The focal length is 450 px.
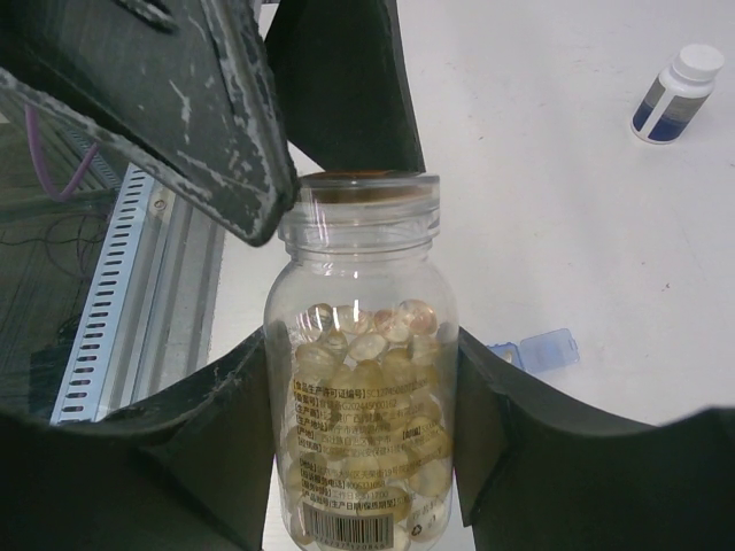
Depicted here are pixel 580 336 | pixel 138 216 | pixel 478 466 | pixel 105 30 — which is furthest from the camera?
pixel 138 216

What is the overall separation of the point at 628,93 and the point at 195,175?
0.590 meters

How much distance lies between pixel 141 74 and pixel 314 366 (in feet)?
0.212

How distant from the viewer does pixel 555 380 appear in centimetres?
36.0

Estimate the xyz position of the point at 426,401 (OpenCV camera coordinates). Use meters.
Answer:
(0.013, 0.028, 0.104)

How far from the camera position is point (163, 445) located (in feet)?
0.202

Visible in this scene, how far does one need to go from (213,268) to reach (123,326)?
95 millimetres

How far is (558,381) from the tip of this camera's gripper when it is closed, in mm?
269

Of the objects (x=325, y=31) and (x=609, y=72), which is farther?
(x=609, y=72)

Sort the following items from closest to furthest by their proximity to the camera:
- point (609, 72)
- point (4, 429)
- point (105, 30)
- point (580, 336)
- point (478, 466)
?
1. point (4, 429)
2. point (105, 30)
3. point (478, 466)
4. point (580, 336)
5. point (609, 72)

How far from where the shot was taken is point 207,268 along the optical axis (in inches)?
17.04

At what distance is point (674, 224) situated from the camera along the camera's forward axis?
0.427m

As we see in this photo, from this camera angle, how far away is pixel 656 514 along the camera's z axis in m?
0.042

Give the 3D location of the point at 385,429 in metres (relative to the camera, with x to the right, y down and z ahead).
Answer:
(0.004, 0.034, 0.100)

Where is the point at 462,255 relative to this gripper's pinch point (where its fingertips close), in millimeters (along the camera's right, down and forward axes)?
(89, -40, 272)

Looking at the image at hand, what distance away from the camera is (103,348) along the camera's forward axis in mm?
397

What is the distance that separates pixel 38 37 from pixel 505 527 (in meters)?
0.123

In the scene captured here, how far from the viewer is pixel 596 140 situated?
19.06 inches

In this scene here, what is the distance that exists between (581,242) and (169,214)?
41.5cm

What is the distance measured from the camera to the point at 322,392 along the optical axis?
3.89 inches

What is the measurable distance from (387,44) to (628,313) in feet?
1.157

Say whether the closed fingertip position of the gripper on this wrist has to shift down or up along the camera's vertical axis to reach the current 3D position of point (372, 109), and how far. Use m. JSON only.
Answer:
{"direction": "up", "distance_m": 0.068}

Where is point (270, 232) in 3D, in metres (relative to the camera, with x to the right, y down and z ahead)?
(-0.017, -0.008, 0.076)

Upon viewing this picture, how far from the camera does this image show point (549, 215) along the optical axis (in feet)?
1.439

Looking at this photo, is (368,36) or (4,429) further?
(368,36)

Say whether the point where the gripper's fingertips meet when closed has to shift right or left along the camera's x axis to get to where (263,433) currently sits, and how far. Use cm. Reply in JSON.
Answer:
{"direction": "left", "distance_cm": 2.6}

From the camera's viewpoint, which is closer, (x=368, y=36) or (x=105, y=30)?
(x=105, y=30)
